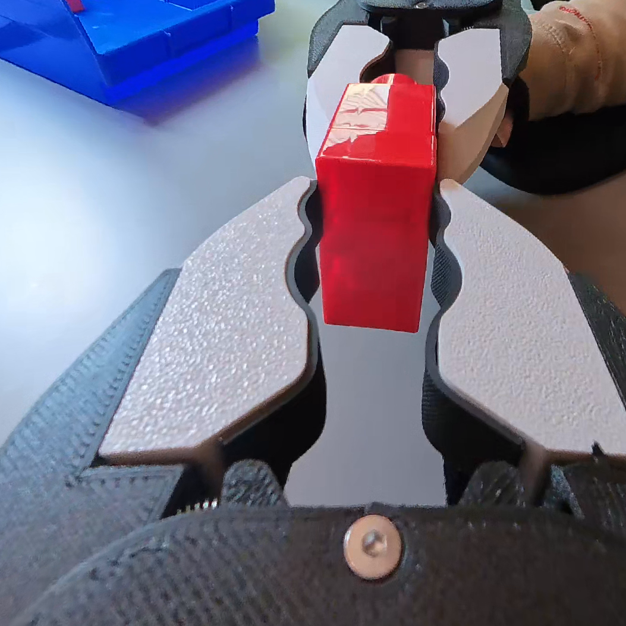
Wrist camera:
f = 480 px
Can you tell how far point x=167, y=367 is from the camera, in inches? 3.2 inches
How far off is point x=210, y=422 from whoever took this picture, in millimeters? 73 millimeters
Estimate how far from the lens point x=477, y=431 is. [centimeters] 7.0 centimeters
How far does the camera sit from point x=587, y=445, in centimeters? 6.4 centimeters
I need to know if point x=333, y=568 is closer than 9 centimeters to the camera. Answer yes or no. Yes
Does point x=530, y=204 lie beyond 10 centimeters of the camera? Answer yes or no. Yes
